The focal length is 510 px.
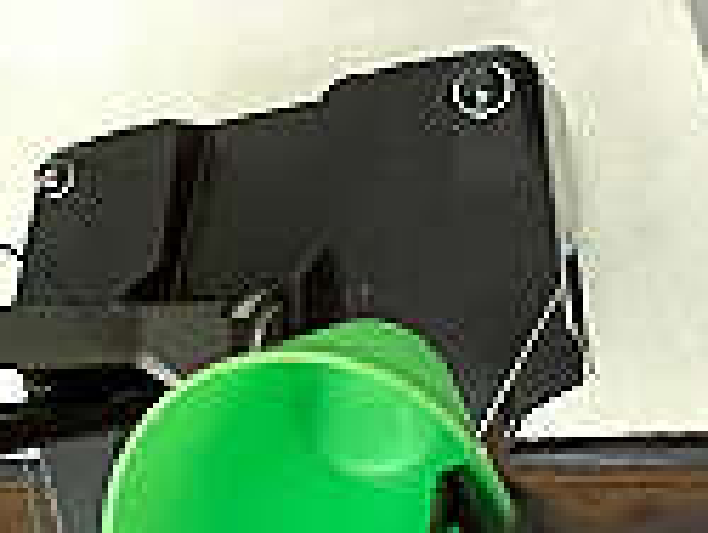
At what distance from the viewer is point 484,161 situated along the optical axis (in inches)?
17.97

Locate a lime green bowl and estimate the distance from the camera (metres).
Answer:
[297,445], 0.180 metres

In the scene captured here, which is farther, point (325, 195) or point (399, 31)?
point (399, 31)

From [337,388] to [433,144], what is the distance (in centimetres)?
34.5

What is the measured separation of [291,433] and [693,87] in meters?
0.747

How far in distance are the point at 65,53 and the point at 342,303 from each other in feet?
3.131

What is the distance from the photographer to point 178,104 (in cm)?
98.9

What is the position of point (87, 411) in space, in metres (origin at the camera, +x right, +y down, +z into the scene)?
(-0.169, 0.093, 0.342)

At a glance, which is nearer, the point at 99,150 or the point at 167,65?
the point at 99,150

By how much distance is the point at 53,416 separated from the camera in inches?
12.80

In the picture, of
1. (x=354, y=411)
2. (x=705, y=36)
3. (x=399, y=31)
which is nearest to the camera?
(x=354, y=411)

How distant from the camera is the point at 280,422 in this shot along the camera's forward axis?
0.579 feet

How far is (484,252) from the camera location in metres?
0.436

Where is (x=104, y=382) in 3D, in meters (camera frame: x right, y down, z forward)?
(-0.176, 0.083, 0.379)

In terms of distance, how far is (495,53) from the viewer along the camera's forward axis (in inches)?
18.80

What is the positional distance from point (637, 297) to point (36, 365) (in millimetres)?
654

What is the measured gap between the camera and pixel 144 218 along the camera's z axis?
60.8cm

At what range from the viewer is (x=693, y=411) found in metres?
0.610
